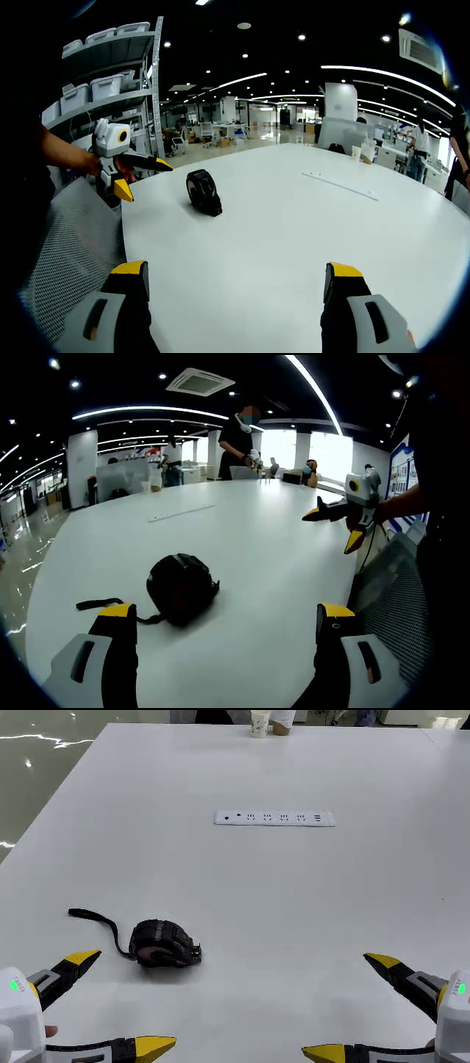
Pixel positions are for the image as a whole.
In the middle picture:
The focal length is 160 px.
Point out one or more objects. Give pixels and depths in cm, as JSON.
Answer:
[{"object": "person", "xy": [239, 443], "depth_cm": 148.5}]

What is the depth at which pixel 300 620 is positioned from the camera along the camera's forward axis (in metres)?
0.195

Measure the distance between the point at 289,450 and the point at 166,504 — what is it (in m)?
5.900

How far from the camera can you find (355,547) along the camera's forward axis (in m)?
0.206

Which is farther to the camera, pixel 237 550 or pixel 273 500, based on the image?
pixel 273 500

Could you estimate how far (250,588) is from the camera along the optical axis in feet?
0.847

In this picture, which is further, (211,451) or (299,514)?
(211,451)

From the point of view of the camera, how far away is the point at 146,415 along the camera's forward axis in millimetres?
3175

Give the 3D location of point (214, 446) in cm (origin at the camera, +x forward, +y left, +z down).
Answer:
(557.9, 72.5, -357.2)

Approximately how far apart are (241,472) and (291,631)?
160.0 centimetres

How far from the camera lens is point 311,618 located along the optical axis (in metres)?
0.196

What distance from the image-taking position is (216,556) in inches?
13.44

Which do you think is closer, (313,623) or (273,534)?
(313,623)

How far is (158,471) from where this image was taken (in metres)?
0.907

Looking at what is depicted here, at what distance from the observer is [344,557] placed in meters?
0.346

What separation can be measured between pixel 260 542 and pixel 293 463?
5882mm

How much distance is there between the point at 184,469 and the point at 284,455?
4060 millimetres

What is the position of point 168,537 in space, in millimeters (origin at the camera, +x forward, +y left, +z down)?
(400, 173, 9)
